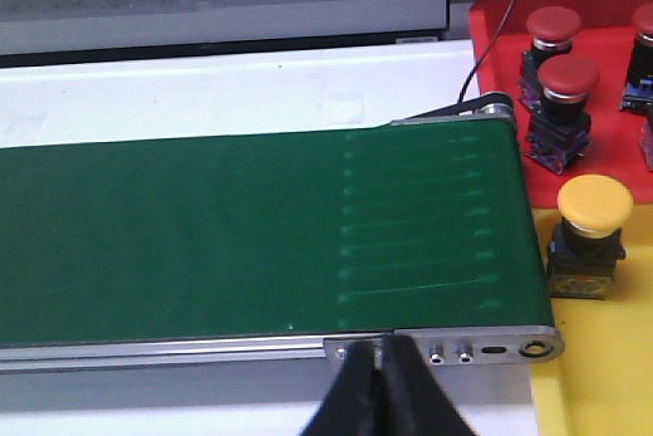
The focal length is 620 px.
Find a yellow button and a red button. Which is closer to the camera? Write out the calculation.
Yellow button: at (595, 201), depth ≈ 32.3 cm
Red button: at (550, 24), depth ≈ 43.2 cm
Compare the depths: 32.3 < 43.2
Closer to the camera: yellow button
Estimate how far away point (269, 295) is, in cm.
31.4
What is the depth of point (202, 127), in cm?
51.6
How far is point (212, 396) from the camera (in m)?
0.358
